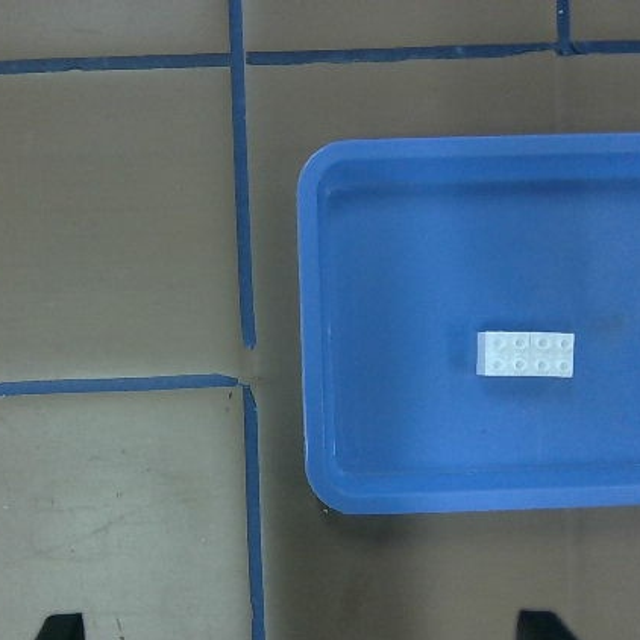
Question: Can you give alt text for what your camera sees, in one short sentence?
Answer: A white studded brick sits in a blue tray on a brownish surface marked with blue tape.

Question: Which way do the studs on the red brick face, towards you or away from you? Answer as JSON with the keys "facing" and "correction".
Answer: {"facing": "towards me", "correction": "The brick is white, not red."}

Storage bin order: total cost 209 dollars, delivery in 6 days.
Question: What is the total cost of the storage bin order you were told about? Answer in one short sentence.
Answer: The total cost is 209 dollars.

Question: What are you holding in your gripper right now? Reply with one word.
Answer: Nothing

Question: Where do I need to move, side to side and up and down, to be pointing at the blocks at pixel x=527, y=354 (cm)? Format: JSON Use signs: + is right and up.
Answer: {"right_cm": 18.7, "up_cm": 2.7}

